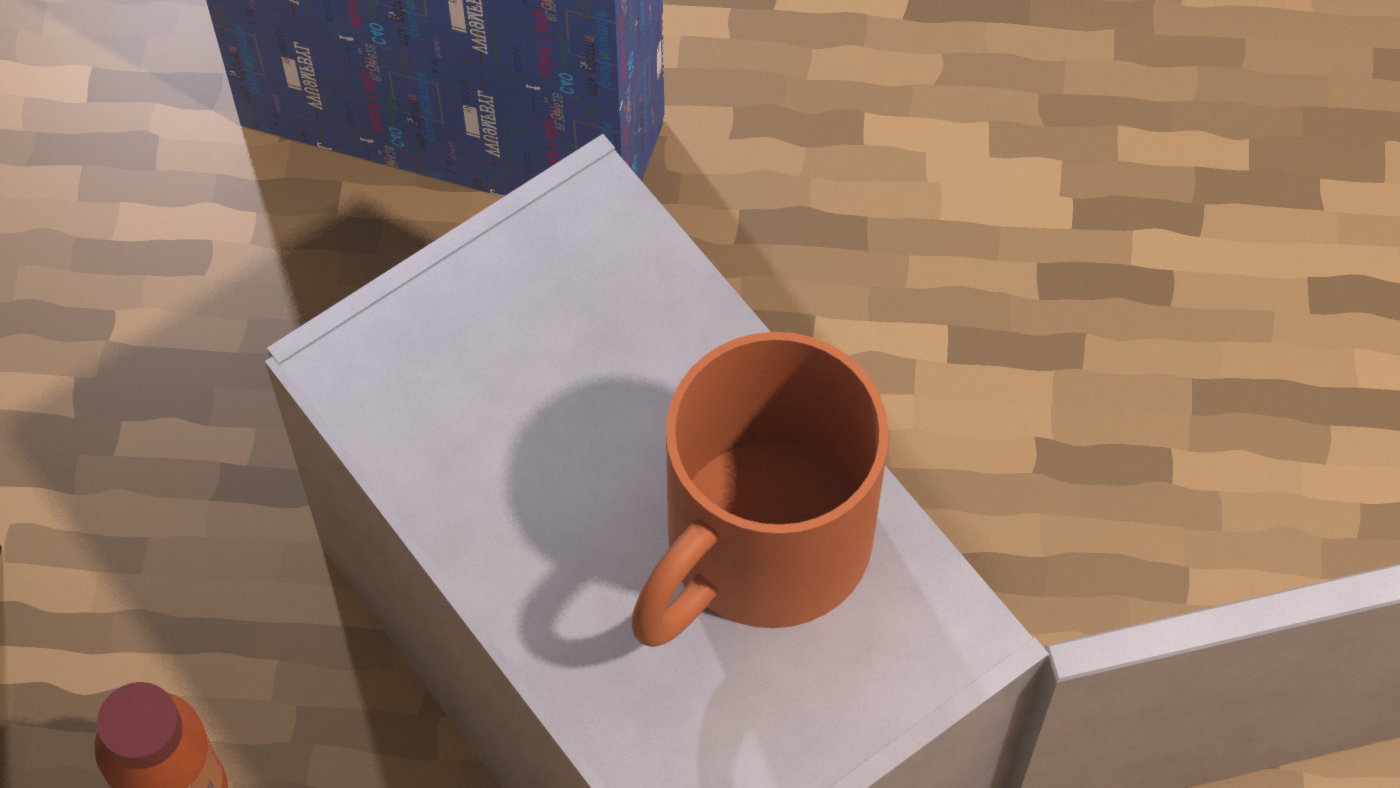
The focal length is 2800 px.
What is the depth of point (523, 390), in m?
1.013
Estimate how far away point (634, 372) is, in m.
1.016
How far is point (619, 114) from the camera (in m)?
1.155
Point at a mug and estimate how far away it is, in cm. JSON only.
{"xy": [766, 465], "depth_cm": 99.6}
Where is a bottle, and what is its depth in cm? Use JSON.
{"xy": [154, 741], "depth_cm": 104.7}
